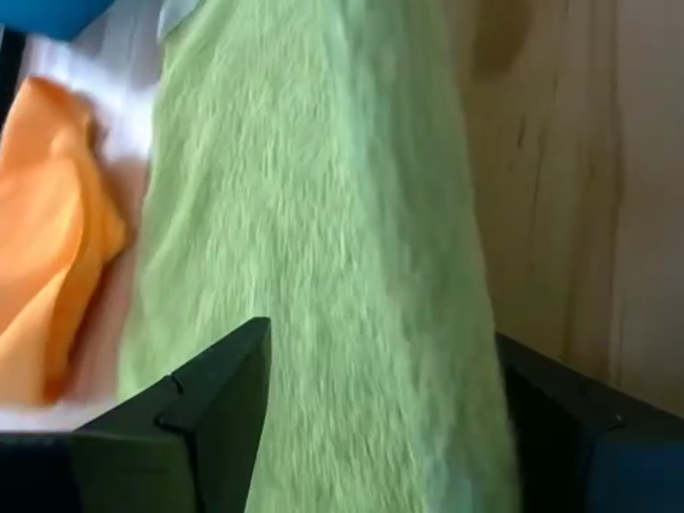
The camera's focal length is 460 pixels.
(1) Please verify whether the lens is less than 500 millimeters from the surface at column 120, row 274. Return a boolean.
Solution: true
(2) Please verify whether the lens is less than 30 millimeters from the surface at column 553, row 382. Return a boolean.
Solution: false
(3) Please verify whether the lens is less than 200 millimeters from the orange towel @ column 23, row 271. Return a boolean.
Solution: false
